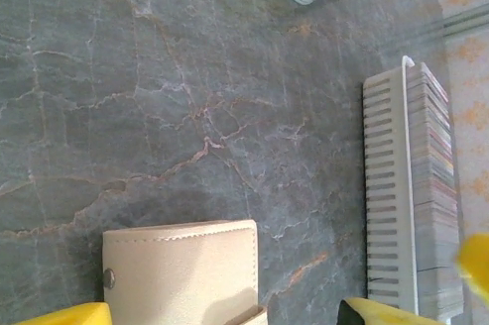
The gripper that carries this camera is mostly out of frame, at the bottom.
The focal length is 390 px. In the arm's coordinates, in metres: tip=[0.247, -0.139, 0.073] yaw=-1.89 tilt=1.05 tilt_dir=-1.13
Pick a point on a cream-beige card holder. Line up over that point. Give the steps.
Cream-beige card holder: pixel (182, 282)
Going straight down, the gripper lands at: (78, 299)
Gap right in the picture ≈ 0.022 m
Gap up in the picture ≈ 0.005 m
Picture right, in the arm's axes = (cos(yaw), sin(yaw)) = (cos(-1.89), sin(-1.89)) = (-0.314, -0.949)
Picture up, in the arm's axes = (-sin(yaw), cos(yaw)) = (0.949, -0.314)
Move = gap right × picture right + gap up × picture up = 0.022 × (-0.314, -0.949) + 0.005 × (0.949, -0.314) = (-0.002, -0.022) m
Target = tip + move = (0.247, -0.139) + (-0.002, -0.022) = (0.245, -0.161) m
Length of the move = √((-0.002)² + (-0.022)²) = 0.022 m
Lined up before the move (within 0.02 m)? 0.022 ≥ 0.02, so no
